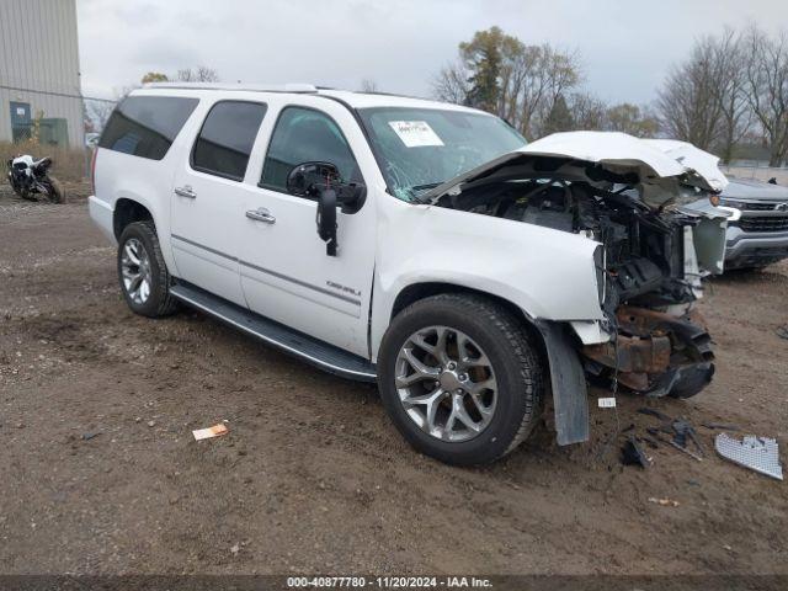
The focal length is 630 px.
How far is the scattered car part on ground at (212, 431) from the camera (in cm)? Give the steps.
Edges: (193, 436), (227, 427)
Actual size ≈ 19.9 cm
Apparent size = √((227 - 193)² + (436 - 427)²) = 35 px
Depth = focal length · actual size / apparent size = 630 · 19.9 / 35 = 358.2 cm
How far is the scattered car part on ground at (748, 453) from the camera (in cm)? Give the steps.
Edges: (714, 438), (781, 464)
Actual size ≈ 41.4 cm
Apparent size = √((781 - 714)² + (464 - 438)²) = 72 px
Depth = focal length · actual size / apparent size = 630 · 41.4 / 72 = 362.2 cm
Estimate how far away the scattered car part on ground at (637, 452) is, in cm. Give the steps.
Edges: (635, 436), (635, 466)
Actual size ≈ 16.6 cm
Apparent size = 466 - 436 = 30 px
Depth = focal length · actual size / apparent size = 630 · 16.6 / 30 = 348.6 cm
